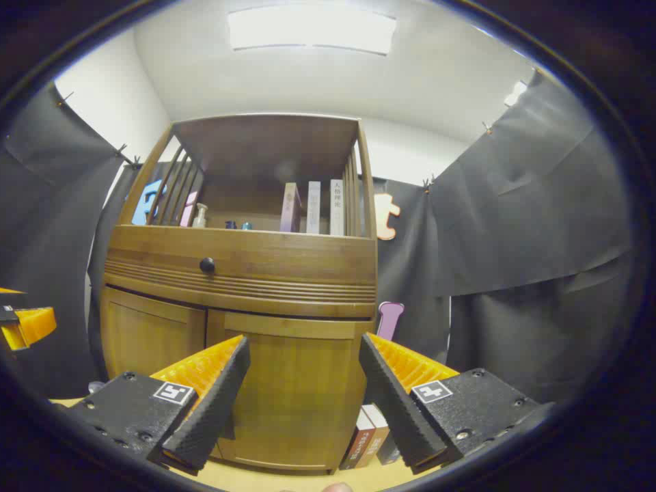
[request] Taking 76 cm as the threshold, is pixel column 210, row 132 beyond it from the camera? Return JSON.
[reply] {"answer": false}
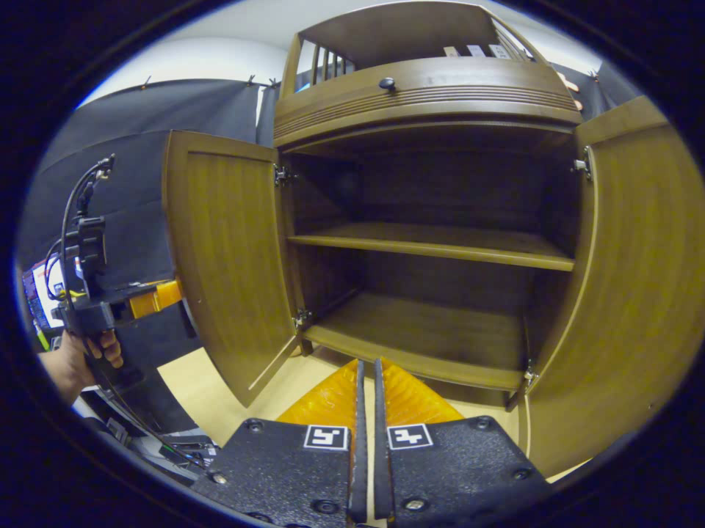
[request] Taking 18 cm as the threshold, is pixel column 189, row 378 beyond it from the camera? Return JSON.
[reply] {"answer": true}
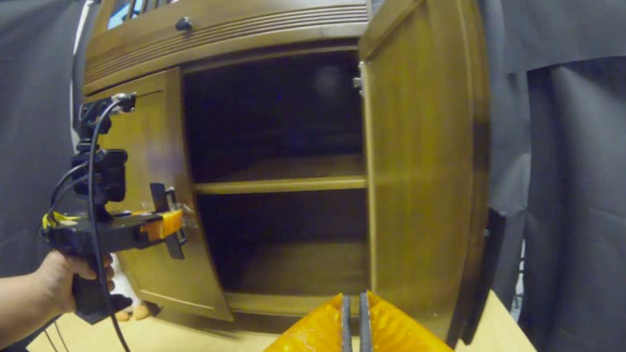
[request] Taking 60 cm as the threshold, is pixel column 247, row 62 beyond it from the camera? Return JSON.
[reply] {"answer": false}
